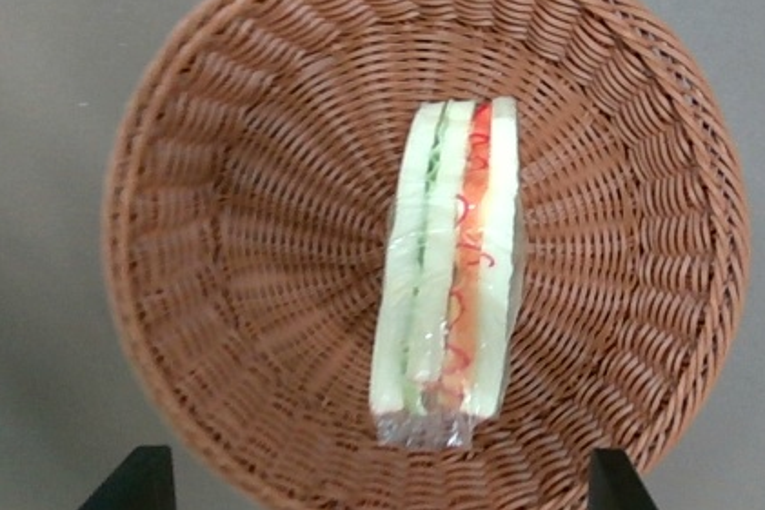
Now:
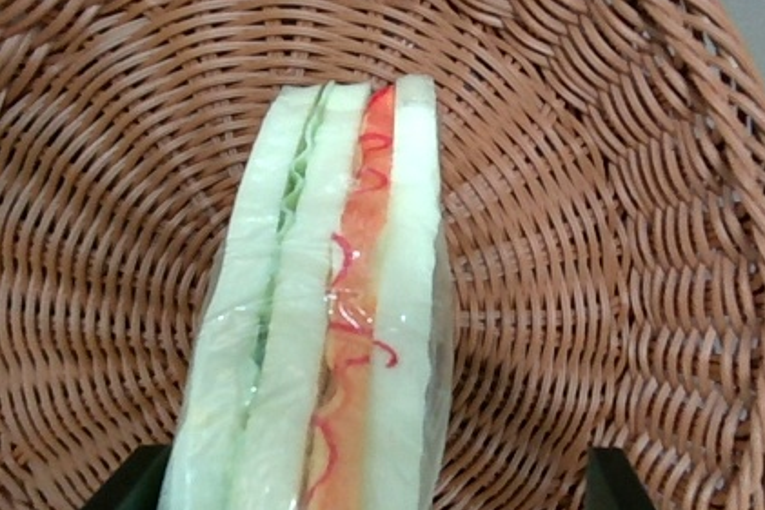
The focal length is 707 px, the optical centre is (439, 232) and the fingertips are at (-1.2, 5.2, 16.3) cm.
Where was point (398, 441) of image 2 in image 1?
[495, 302]
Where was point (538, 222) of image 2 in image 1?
[580, 187]
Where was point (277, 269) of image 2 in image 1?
[427, 214]
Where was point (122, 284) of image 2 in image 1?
[317, 223]
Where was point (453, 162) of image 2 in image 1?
[526, 149]
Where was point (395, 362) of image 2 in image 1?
[493, 264]
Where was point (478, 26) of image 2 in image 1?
[543, 60]
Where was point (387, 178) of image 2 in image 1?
[487, 163]
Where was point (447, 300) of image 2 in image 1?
[522, 234]
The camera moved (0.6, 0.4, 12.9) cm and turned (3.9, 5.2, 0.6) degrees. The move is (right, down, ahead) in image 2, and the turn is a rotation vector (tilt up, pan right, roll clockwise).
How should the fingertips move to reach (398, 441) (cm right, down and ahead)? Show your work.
Same point in image 1: (495, 302)
Lens distortion: small
With the camera's turn undone = (495, 302) rotated by (-3.9, -5.2, -0.6) degrees = (432, 350)
Disparity in y = 350 - 441 = -91 px
Pixels from centre = 350 - 232 = 118 px
Depth = (focal length * move down - pixels from centre * move ahead) / disparity = (707 * 0.4 - 118 * 12.9) / (-91) = (282.8 - 1522.2) / (-91) = -1239.4 / (-91) = 13.6 cm
Right of the camera = (x - centre x) * depth / focal length = (398 - 439) * 13.6 / 707 = -0.8 cm
Down from the camera = (y - centre y) * depth / focal length = (441 - 232) * 13.6 / 707 = 4.0 cm
Offset = (right, down, depth) - fingertips = (-0.8, 4.0, 13.6) - (-1.2, 5.2, 16.3) = (0.4, -1.2, -2.7) cm
Between the fingers? maybe
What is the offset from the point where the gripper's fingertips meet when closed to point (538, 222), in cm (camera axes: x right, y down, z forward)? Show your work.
Same point in image 1: (580, 187)
Lens distortion: small
With the camera's turn undone = (580, 187) rotated by (-3.9, -5.2, -0.6) degrees = (514, 234)
Disparity in x = 514 - 538 = -24 px
Pixels from centre = 514 - 439 = 75 px
Depth = (focal length * move right - pixels from centre * move ahead) / disparity = (707 * 0.6 - 75 * 12.9) / (-24) = (424.2 - 967.5) / (-24) = -543.3 / (-24) = 22.6 cm
Right of the camera = (x - centre x) * depth / focal length = (538 - 439) * 22.6 / 707 = 3.2 cm
Down from the camera = (y - centre y) * depth / focal length = (222 - 232) * 22.6 / 707 = -0.3 cm
Offset = (right, down, depth) - fingertips = (3.2, -0.3, 22.6) - (-1.2, 5.2, 16.3) = (4.4, -5.5, 6.3) cm
Between the fingers? no
